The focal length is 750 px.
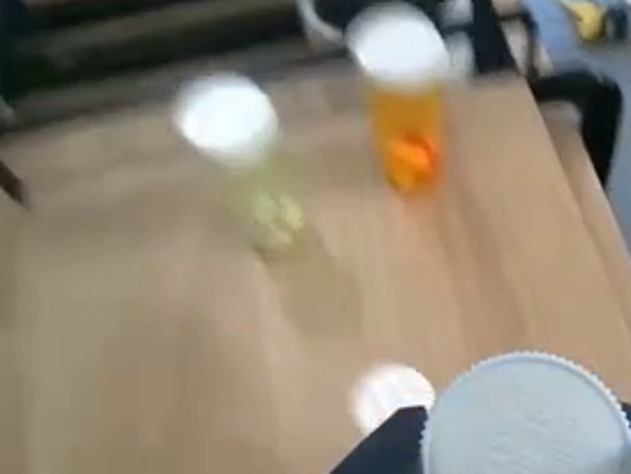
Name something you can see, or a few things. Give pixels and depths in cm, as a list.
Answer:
- white cap (528,465): 8.4 cm

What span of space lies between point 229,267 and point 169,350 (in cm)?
3.5

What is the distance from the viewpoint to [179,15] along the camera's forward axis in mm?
554

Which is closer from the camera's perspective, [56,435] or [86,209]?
[56,435]

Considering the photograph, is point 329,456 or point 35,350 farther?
point 35,350

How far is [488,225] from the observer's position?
0.257 m

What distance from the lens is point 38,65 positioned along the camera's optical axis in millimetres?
540

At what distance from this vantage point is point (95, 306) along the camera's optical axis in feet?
0.889

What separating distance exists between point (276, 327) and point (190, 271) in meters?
0.039

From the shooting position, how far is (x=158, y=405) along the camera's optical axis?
9.69 inches

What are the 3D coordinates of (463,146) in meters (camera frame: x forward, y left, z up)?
(0.276, -0.055, 0.033)

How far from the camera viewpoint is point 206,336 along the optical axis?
10.05 inches

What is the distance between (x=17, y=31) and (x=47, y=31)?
0.060ft

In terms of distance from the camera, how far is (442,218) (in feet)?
0.859

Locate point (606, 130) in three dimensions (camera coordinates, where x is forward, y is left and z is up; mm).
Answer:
(474, -190, 70)

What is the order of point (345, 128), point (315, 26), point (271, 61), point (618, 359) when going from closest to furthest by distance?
point (618, 359)
point (345, 128)
point (315, 26)
point (271, 61)

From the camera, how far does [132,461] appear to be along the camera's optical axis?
23.8 centimetres
